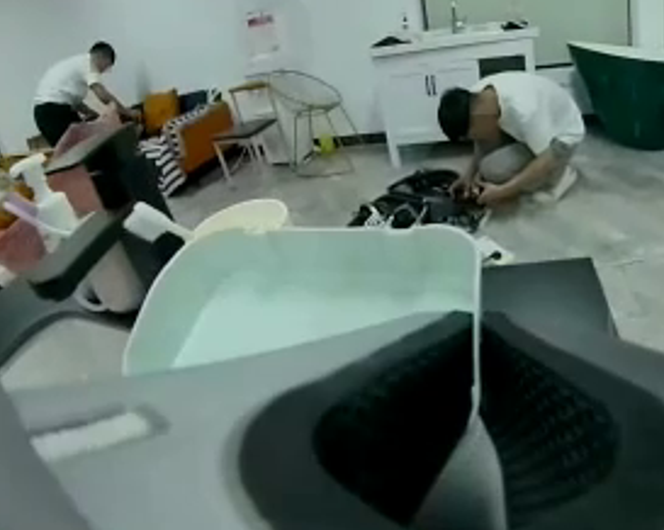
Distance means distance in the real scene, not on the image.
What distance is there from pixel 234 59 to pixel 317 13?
2.821 feet

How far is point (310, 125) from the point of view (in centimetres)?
289.0

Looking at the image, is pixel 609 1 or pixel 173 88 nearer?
pixel 609 1

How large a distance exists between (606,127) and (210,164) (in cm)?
316.1

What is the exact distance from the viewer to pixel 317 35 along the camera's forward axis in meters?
2.473

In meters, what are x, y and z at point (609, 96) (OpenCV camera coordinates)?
(1.550, -0.900, 1.536)

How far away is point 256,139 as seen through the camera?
9.583 ft

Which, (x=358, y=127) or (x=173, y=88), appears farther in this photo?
(x=173, y=88)

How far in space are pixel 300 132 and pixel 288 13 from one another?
0.921 m

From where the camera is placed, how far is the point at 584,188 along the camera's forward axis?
1.539 metres

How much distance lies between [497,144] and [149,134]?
3162 mm

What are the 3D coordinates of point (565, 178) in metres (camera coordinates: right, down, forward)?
(1.149, -0.380, 1.569)

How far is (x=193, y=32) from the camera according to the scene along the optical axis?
2877 millimetres

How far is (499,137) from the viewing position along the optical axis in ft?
4.460

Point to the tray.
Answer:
(307, 297)

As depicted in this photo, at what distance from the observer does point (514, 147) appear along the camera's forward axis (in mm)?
1359

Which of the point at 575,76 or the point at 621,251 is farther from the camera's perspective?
the point at 575,76

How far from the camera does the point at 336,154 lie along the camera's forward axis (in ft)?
9.298
